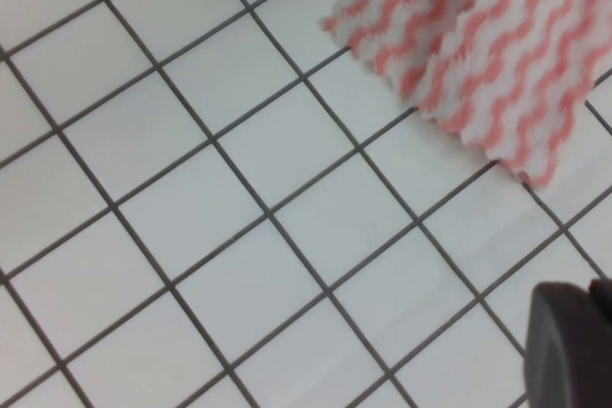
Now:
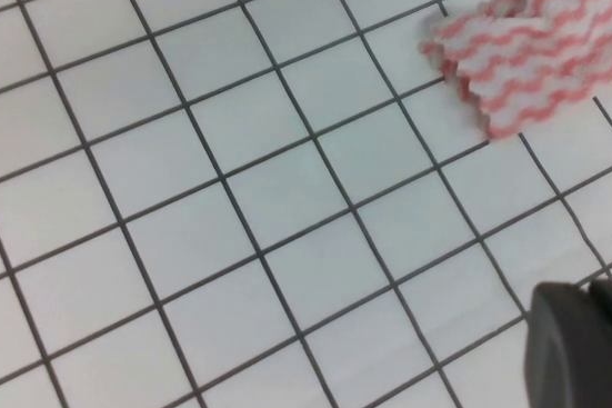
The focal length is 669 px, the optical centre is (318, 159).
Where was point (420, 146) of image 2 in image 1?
[337, 128]
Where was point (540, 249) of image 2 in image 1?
[485, 221]
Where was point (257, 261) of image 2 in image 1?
[169, 294]
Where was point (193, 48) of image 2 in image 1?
[61, 61]
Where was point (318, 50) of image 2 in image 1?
[206, 38]
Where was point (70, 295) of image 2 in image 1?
out of view
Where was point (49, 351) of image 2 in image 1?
out of view
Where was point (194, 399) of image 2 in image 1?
out of view
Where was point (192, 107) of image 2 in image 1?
[70, 129]
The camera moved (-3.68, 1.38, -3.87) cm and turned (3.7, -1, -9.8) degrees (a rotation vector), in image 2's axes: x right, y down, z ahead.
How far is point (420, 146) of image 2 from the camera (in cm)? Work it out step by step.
Match in image 1: (337, 128)
Lens distortion: small
Corrected for the turn = (337, 128) rotated by (-3.7, 1, 9.8) degrees = (350, 176)
Shift in x = 350 - 420 = -70 px
Pixels from centre = 350 - 318 = 32 px
Depth = (focal length * move right - pixels from centre * move ahead) / shift = (669 * (-3.68) - 32 * (-3.87)) / (-70) = (-2461.92 - (-123.84)) / (-70) = -2338.08 / (-70) = 33.4 cm
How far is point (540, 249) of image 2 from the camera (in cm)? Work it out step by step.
Match in image 1: (485, 221)
Lens distortion: small
Corrected for the turn = (485, 221) rotated by (-3.7, 1, 9.8) degrees = (482, 294)
Shift in x = 482 - 540 = -58 px
Pixels from centre = 482 - 318 = 164 px
Depth = (focal length * move right - pixels from centre * move ahead) / shift = (669 * (-3.68) - 164 * (-3.87)) / (-58) = (-2461.92 - (-634.68)) / (-58) = -1827.24 / (-58) = 31.5 cm
